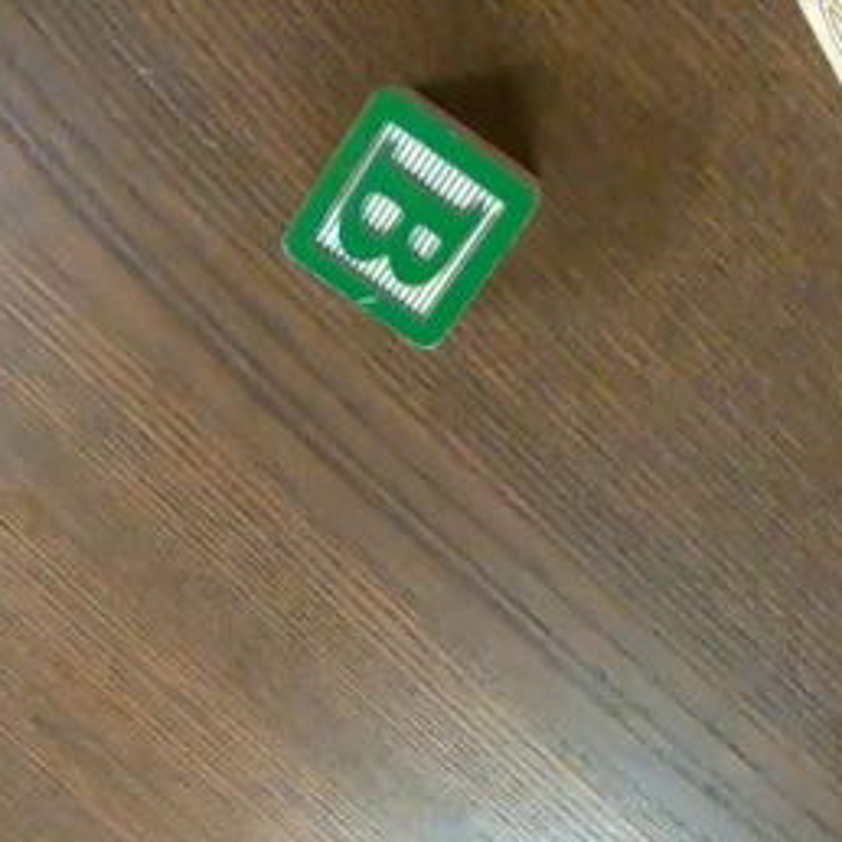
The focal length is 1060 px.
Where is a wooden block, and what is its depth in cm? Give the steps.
Position in the image: (422, 203)
Edges: (353, 298), (469, 132)
Size in the image = √((469 − 353)² + (298 − 132)²) = 203 px
Real size ≈ 3.1 cm
Distance = focal length × real size / size in the image = 1060 × 3.1 / 203 = 16.2 cm
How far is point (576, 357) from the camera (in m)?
0.198
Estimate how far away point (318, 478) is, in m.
0.214
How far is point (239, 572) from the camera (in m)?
0.224
